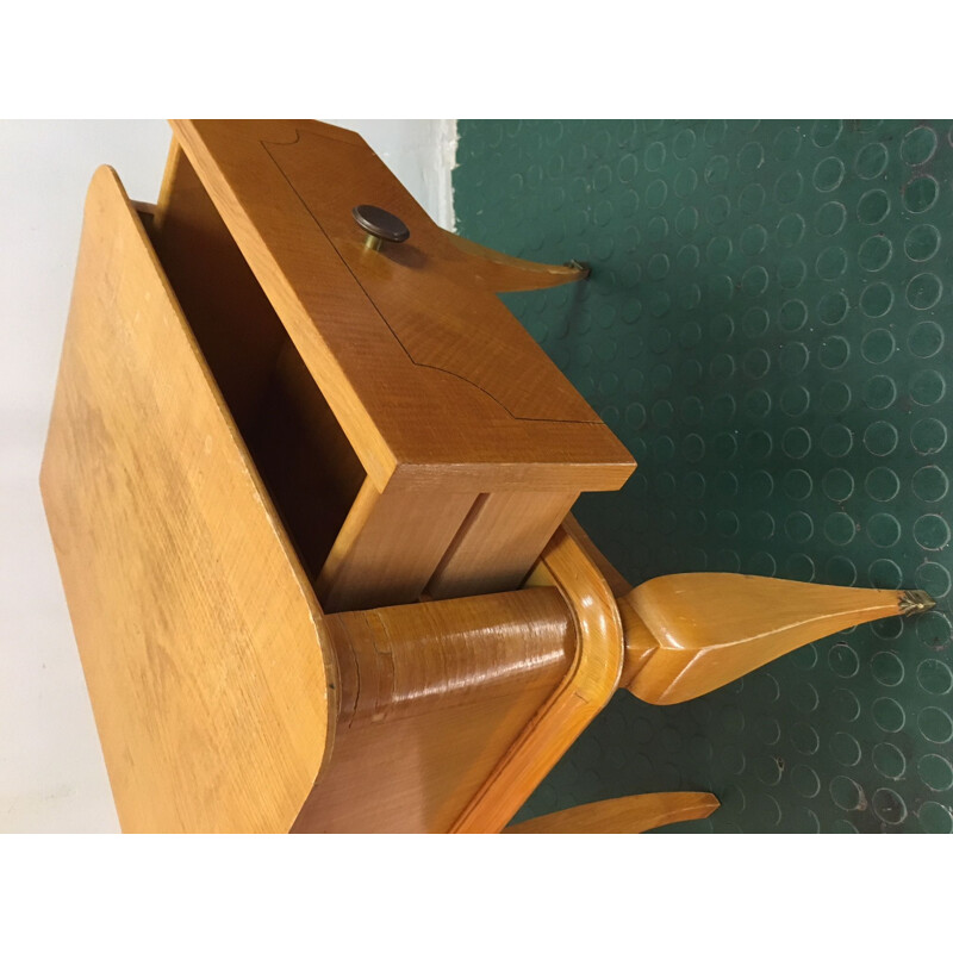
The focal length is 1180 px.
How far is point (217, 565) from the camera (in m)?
0.708
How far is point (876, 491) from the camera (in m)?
0.942
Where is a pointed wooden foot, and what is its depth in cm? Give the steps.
Pixel: (734, 626)
Endpoints: (627, 647), (925, 592)
Size in pixels = sqrt((925 - 627)**2 + (647 - 592)**2) = 303 px
Real size ~ 20.1 cm
Depth = focal length * real size / size in pixels = 1180 * 20.1 / 303 = 78.3 cm
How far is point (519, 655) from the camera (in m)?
0.721
